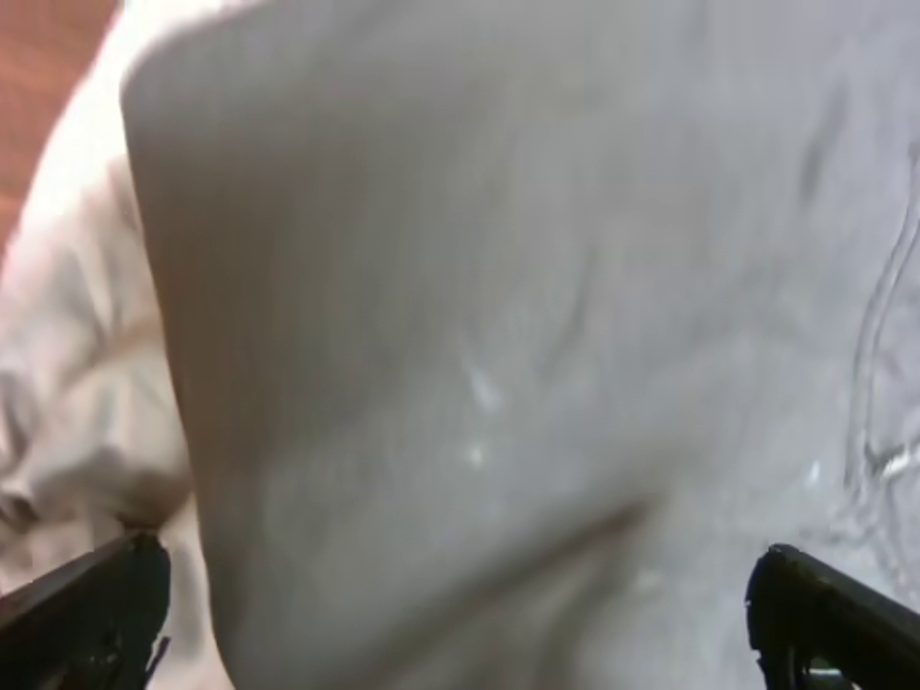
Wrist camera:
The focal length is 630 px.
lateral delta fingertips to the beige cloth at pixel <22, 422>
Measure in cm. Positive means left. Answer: 12.3
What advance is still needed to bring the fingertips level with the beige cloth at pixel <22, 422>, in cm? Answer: 7.5
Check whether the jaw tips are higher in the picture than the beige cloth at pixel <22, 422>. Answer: no
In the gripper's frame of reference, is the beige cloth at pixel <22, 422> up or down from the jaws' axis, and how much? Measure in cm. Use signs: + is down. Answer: 2.3
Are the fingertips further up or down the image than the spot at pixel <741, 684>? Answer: up
